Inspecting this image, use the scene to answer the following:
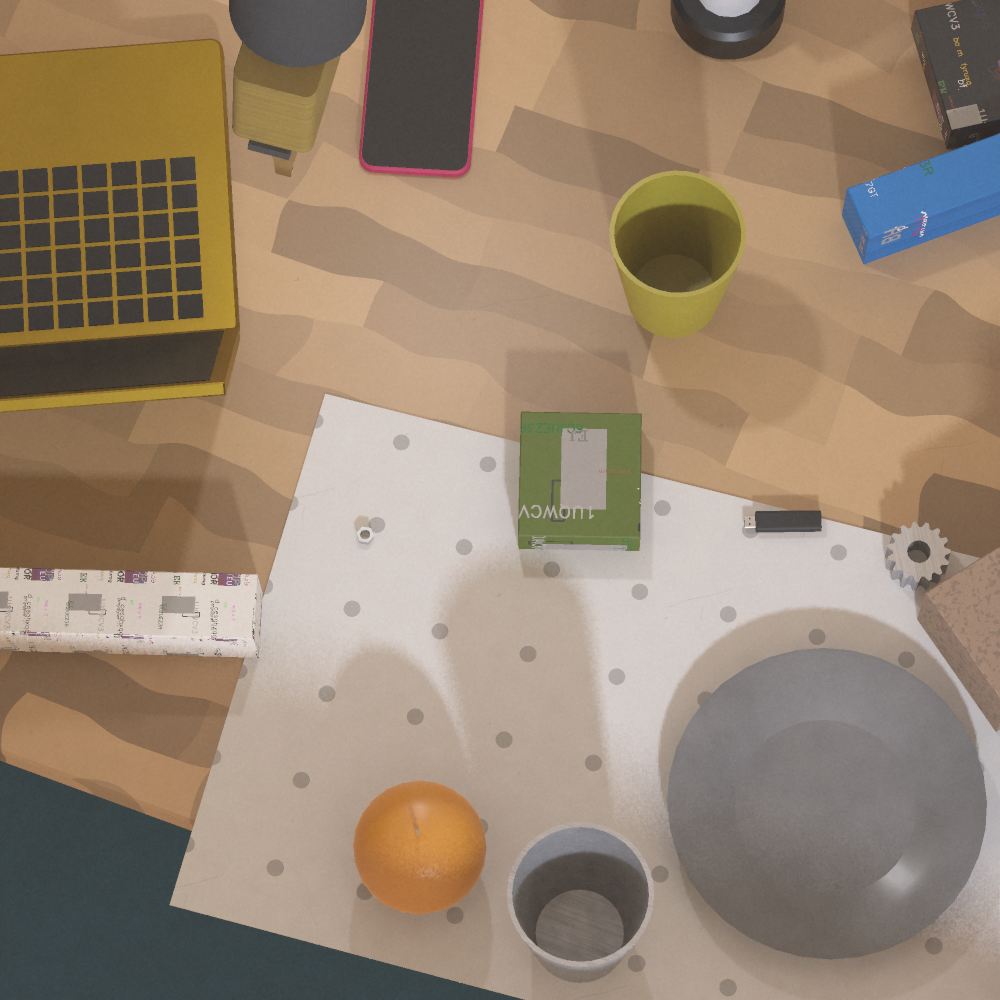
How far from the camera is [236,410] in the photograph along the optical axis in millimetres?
2295

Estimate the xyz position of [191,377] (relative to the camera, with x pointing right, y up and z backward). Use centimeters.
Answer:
(-18.1, 7.2, -213.6)

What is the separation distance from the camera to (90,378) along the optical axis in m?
2.158

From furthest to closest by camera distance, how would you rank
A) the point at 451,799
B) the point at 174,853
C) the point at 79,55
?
the point at 174,853 → the point at 79,55 → the point at 451,799

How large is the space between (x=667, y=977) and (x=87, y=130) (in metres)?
0.662

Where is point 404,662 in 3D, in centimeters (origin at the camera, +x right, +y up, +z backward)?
(-5.9, -10.0, -224.0)

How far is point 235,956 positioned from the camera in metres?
2.798

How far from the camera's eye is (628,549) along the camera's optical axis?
2.257m

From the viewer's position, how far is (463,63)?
2359 mm

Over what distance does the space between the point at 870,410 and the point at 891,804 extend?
25.6 cm

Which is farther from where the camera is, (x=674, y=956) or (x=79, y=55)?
(x=79, y=55)

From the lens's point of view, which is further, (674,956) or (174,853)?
(174,853)

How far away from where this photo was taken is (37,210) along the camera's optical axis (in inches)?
91.59

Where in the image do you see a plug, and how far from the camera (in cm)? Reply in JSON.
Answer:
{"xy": [785, 521], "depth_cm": 225.7}

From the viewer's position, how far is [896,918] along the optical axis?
217.0cm

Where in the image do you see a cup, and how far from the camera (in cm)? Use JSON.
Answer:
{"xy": [580, 899], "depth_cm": 218.7}

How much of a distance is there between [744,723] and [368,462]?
0.950 feet

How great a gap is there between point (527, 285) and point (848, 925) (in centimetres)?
45.9

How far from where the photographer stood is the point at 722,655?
7.342 feet
